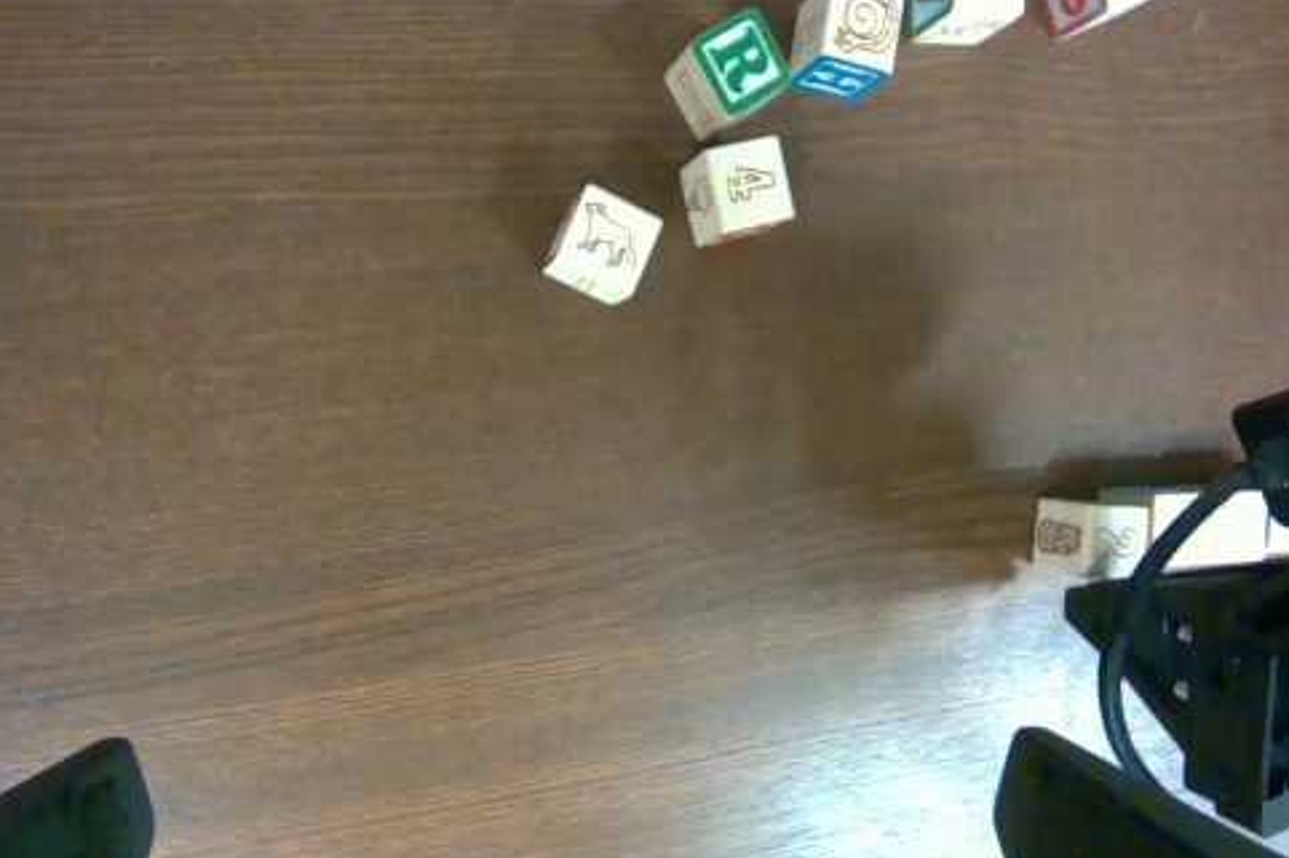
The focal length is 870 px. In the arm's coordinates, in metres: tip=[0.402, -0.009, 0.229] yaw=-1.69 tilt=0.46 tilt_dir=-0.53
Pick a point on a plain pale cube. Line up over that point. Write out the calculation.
Plain pale cube: pixel (948, 33)
Spot straight below the gripper: (456, 538)
Gap right in the image: about 0.194 m
Gap up in the image: about 0.200 m
Image right, in the arm's axes = (cos(yaw), sin(yaw)) = (cos(-1.69), sin(-1.69)) = (-0.119, -0.993)
Image up, in the arm's axes = (-sin(yaw), cos(yaw)) = (0.993, -0.119)
Move = gap right * image right + gap up * image up = 0.194 * (-0.119, -0.993) + 0.200 * (0.993, -0.119) = (0.176, -0.216) m
Goal = tip + move = (0.402, -0.009) + (0.176, -0.216) = (0.578, -0.225) m
Distance to move = sqrt(0.176^2 + (-0.216)^2) = 0.279 m
Lined up before the move (within 0.02 m)? 0.279 >= 0.02, so no
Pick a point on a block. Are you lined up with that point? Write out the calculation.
Block: pixel (605, 241)
Spot straight below the gripper: (456, 538)
Gap right in the image: about 0.050 m
Gap up in the image: about 0.107 m
Image right, in the arm's axes = (cos(yaw), sin(yaw)) = (cos(-1.69), sin(-1.69)) = (-0.119, -0.993)
Image up, in the arm's axes = (-sin(yaw), cos(yaw)) = (0.993, -0.119)
Move = gap right * image right + gap up * image up = 0.050 * (-0.119, -0.993) + 0.107 * (0.993, -0.119) = (0.100, -0.062) m
Goal = tip + move = (0.402, -0.009) + (0.100, -0.062) = (0.502, -0.071) m
Distance to move = sqrt(0.100^2 + (-0.062)^2) = 0.118 m
Lined up (within 0.02 m)? 0.118 >= 0.02, so no
